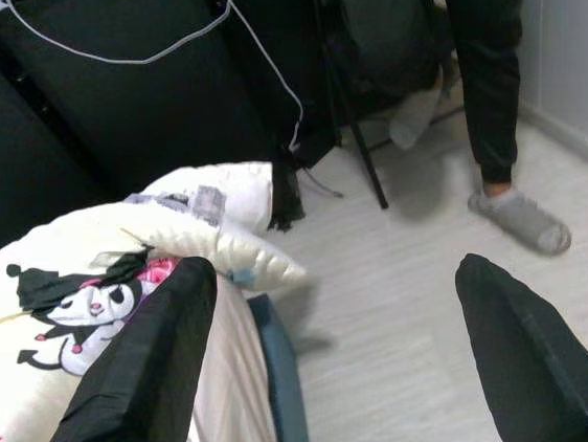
Depth check: which is nearer the camera, pixel x=119, y=371 or pixel x=506, y=159? pixel x=119, y=371
From where the camera stands, is pixel x=194, y=307 or pixel x=14, y=57 closer? pixel x=194, y=307
How far does the camera sit from pixel x=408, y=64 (millimeters)? Leave out the unit. 735
How far does pixel x=559, y=283 lie from the point of view of this shot (millimeters)? Leave out the unit. 846
Give me the range from the camera to pixel x=426, y=368. Answer in millimeters. Leave out the unit. 826
How far do you reckon pixel x=119, y=371 is from pixel x=426, y=368 (millimeters)? Leave out the unit. 852
Now find how far pixel x=559, y=283 is from pixel x=408, y=64. Answer in millimeters. Leave out the unit. 527
